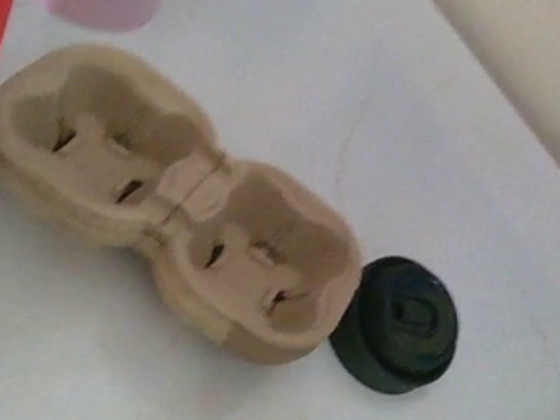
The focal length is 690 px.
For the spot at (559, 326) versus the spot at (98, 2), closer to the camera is the spot at (98, 2).
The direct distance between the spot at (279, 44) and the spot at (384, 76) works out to 4.3 in.
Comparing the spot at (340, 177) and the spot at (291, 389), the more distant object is the spot at (340, 177).
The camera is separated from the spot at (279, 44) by 23.4 in.
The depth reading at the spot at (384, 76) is 25.2 in.
